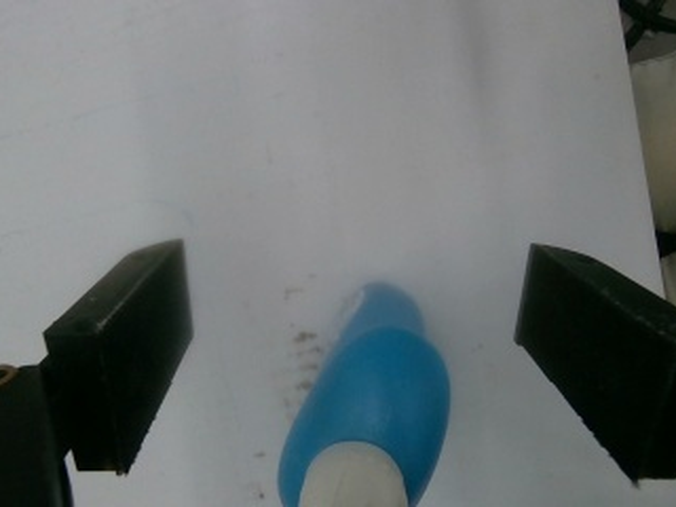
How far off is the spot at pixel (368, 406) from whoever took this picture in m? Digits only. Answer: 0.156
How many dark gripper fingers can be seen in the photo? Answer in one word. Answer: Two
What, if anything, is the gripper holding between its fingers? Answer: Nothing; its fingers are open
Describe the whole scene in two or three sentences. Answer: A smooth, rounded blue object with an off-white end is seen at the bottom centre, against a pale surface with some brownish smudges. Black gripper fingers stand open on the left and right. Past the surface's right edge, there are some dark and beige things in the background.
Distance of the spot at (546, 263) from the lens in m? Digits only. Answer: 0.096
